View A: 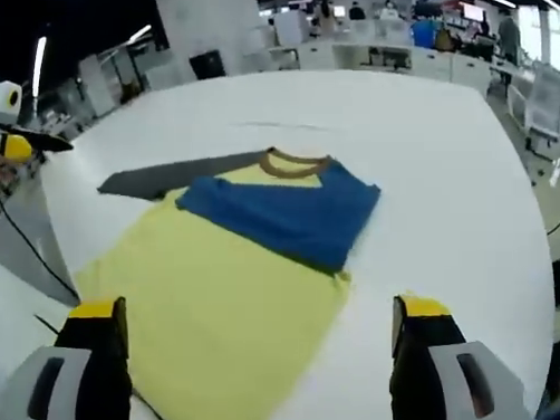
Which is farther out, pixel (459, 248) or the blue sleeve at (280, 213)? The blue sleeve at (280, 213)
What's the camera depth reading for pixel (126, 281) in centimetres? Approximately 28.1 cm
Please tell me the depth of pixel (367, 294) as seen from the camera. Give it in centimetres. Approximately 22.7 cm
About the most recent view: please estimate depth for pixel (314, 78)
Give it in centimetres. Approximately 84.5 cm
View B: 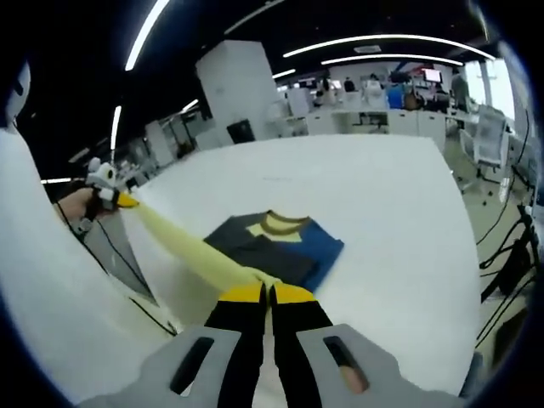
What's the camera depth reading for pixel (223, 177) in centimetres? Approximately 91.6 cm
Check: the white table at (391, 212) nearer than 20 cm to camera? No
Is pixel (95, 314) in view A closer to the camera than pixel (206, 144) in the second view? Yes
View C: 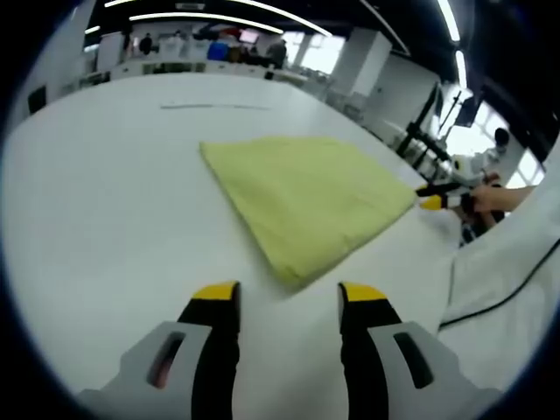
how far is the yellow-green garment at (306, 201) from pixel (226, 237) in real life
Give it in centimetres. Approximately 10.2 cm
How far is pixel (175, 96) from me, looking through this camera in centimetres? Approximately 36.2 cm
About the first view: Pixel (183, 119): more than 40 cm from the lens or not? Yes
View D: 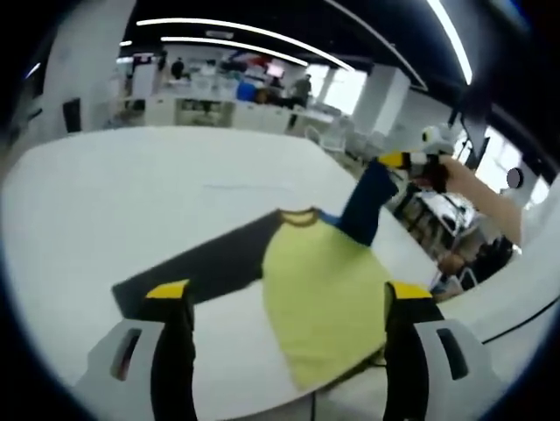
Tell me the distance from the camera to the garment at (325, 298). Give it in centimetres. Approximately 35.2 cm
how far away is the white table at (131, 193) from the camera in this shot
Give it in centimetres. Approximately 39.0 cm
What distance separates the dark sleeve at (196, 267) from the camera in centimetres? Approximately 32.1 cm
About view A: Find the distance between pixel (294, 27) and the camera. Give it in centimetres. Approximately 193.2 cm
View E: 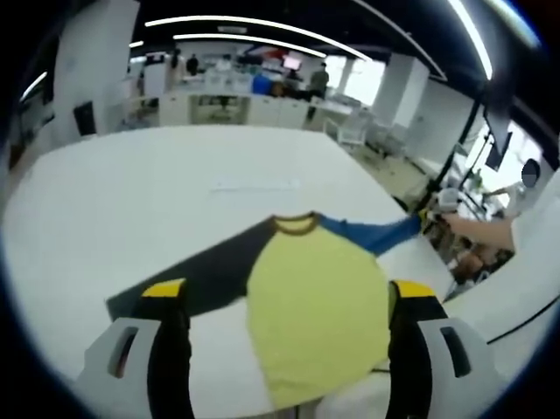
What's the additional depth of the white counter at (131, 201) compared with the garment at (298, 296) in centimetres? Approximately 6.2 cm
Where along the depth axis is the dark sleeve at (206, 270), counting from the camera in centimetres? Approximately 33.5 cm
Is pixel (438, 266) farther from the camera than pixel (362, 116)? No
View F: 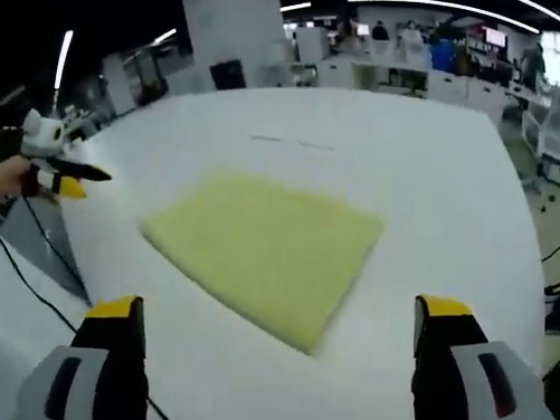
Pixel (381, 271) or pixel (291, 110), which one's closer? Pixel (381, 271)
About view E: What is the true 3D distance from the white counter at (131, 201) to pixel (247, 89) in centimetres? Approximately 220.2 cm
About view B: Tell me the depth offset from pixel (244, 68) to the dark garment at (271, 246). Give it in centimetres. Approximately -231.7 cm
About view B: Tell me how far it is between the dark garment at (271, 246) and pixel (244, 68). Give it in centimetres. Approximately 359.0 cm
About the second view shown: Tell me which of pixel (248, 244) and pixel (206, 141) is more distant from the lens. Pixel (206, 141)
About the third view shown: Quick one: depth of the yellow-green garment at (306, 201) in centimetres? Approximately 21.2 cm
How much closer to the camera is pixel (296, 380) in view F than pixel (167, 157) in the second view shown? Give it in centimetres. 563.5 cm
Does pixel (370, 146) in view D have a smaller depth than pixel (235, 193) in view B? No
